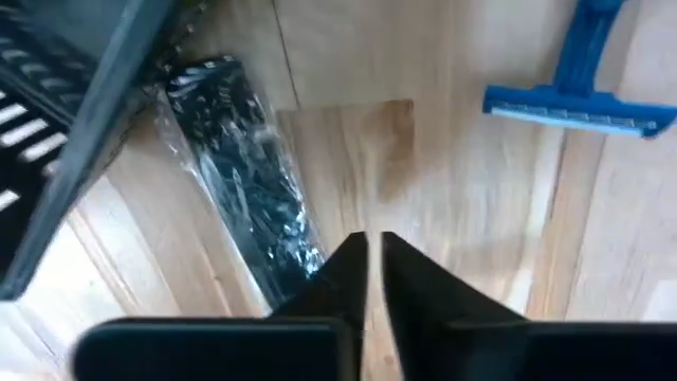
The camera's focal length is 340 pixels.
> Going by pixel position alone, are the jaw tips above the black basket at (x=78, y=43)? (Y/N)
N.
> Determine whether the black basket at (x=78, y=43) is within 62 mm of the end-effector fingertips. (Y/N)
N.
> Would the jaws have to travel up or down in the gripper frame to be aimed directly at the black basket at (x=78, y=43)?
Up.
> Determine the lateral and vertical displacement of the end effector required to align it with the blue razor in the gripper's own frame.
Right by 48 mm, up by 47 mm.
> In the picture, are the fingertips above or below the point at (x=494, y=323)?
Above.
